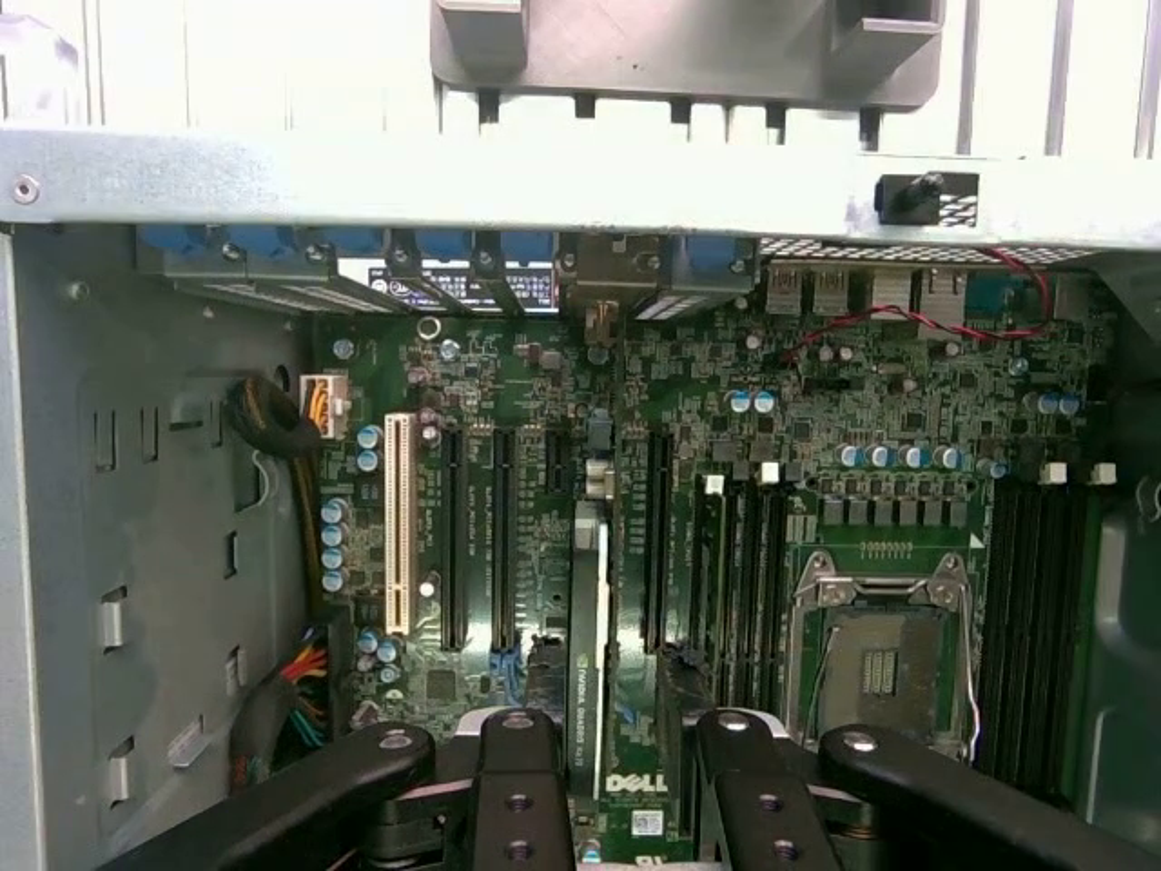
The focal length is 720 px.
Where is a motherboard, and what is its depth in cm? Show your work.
Location: (755, 503)
Edges: (349, 606), (1090, 525)
Apparent size = sqrt((1090 - 349)**2 + (606 - 525)**2) = 745 px
True size ~ 30.5 cm
Depth = focal length * true size / apparent size = 720 * 30.5 / 745 = 29.5 cm
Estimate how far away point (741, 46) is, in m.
0.291
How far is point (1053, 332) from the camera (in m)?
0.288
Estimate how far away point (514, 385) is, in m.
0.284
